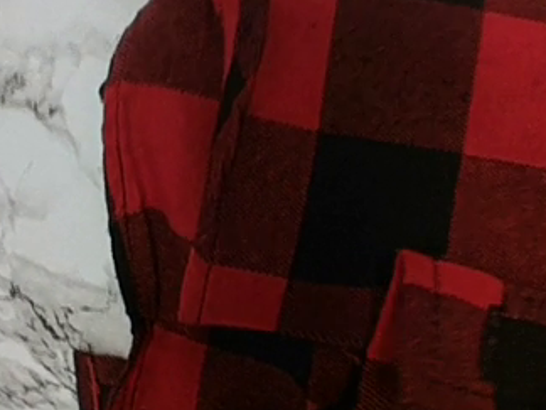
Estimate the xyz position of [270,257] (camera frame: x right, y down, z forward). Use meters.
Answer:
(-0.001, 0.013, 0.143)

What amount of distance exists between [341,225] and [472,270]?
35mm

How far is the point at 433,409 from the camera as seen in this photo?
5.03 inches

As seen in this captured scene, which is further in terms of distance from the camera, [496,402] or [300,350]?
[300,350]

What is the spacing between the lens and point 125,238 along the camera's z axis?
165 millimetres

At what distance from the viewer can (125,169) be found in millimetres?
161

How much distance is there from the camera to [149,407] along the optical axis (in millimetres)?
176

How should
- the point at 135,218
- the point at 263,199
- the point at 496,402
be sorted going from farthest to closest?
the point at 135,218 > the point at 263,199 > the point at 496,402

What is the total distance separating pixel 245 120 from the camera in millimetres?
147

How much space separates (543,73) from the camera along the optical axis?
0.133m

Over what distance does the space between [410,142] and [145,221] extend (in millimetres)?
80

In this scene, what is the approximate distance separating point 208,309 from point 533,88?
0.101m

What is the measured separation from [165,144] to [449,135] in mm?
76

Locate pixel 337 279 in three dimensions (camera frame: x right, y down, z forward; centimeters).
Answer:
(1.6, 1.9, 14.2)

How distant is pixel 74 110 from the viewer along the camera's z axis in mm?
184

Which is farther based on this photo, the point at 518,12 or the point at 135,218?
the point at 135,218

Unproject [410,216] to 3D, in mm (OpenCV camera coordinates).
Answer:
(35, 3, 144)

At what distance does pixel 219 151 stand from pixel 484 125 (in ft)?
0.226

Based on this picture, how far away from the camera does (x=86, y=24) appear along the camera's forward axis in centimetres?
18.2

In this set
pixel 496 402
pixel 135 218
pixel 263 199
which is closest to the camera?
pixel 496 402

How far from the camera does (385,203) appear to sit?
14.4cm

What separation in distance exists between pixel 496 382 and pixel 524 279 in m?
0.031
